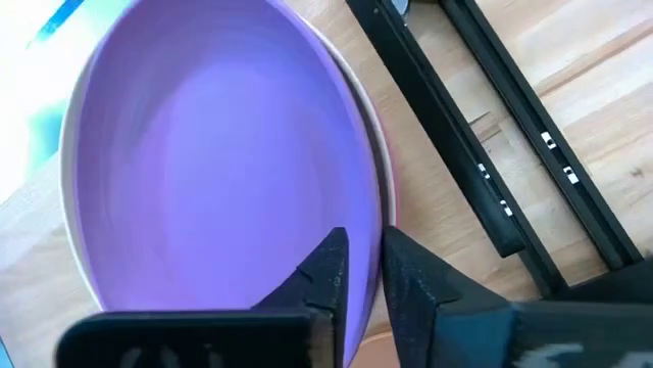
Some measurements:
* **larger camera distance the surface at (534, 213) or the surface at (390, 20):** the surface at (534, 213)
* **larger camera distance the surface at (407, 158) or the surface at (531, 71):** the surface at (531, 71)
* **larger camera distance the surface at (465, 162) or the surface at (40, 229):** the surface at (40, 229)
